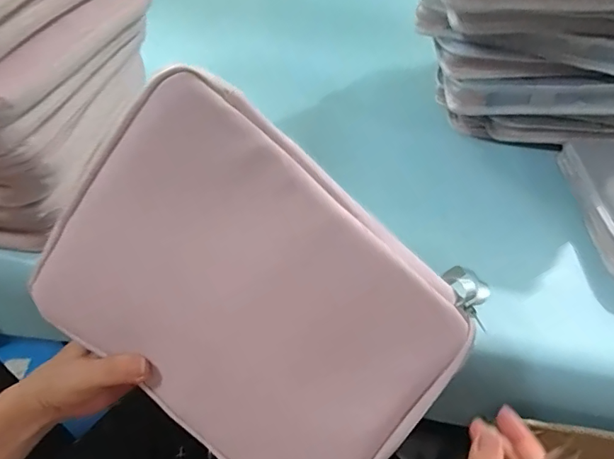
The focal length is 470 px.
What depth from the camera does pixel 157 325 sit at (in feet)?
1.12

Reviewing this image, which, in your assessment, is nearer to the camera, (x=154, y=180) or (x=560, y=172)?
(x=154, y=180)

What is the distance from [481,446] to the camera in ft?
1.03

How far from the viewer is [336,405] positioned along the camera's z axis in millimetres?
334

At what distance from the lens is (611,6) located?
0.48 m

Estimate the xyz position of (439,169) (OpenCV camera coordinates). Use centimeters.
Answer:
(18.0, -8.1, 63.9)

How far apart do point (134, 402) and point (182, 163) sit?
40.3 cm

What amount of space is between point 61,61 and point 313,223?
0.26 m

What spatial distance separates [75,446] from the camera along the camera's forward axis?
20.94 inches

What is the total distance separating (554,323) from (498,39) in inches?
13.01

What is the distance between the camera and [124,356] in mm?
341

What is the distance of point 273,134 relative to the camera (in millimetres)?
304

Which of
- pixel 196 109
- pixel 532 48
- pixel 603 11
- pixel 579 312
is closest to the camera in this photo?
pixel 196 109

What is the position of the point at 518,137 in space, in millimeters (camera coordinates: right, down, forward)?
(274, -119, 611)

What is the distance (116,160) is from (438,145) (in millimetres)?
458

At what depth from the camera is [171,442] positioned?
21.42 inches

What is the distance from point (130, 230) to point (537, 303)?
374 millimetres

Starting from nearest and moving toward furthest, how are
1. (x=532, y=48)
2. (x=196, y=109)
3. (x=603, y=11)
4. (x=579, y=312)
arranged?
(x=196, y=109) < (x=579, y=312) < (x=603, y=11) < (x=532, y=48)

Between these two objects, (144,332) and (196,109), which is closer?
(196,109)

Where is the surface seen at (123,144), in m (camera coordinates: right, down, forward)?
(-0.116, -0.053, 0.296)

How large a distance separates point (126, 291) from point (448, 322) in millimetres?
234

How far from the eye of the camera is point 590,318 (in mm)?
440

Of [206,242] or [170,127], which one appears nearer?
[170,127]
